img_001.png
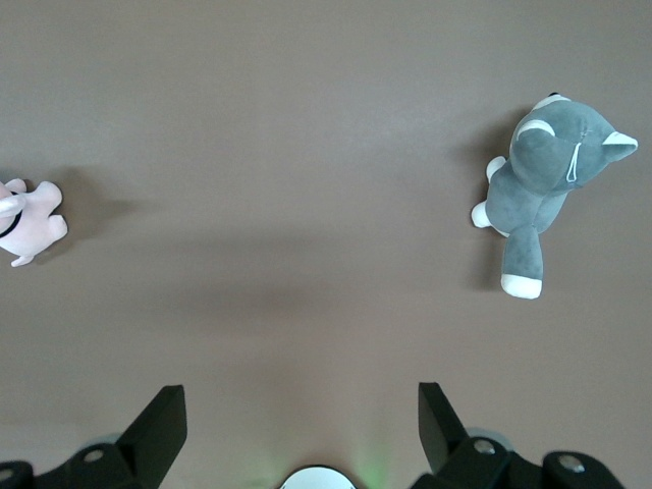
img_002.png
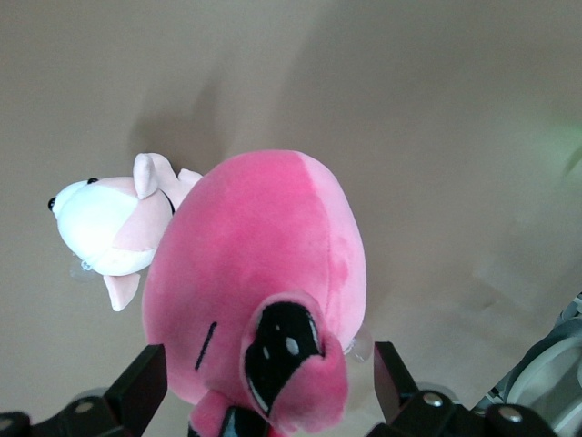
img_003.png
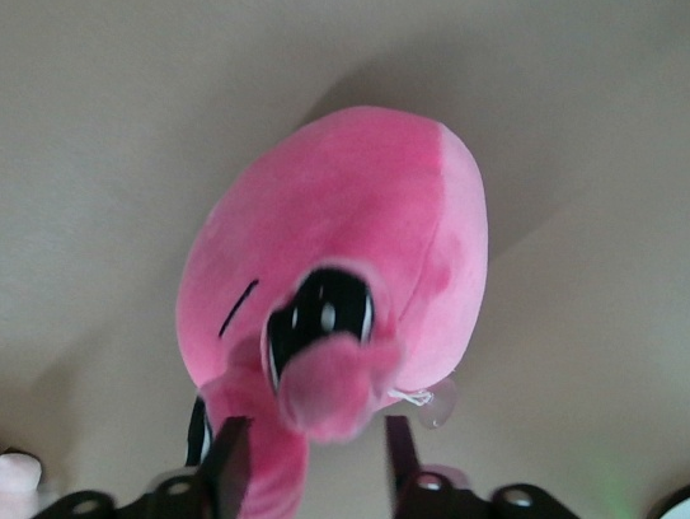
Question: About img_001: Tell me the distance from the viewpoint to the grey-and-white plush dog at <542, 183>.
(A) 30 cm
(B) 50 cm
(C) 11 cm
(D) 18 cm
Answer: (B) 50 cm

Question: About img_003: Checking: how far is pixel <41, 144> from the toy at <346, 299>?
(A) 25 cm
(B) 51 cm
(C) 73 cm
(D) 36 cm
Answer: (A) 25 cm

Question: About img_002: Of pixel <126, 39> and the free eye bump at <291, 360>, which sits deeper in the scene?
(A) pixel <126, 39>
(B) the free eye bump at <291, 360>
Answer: (A) pixel <126, 39>

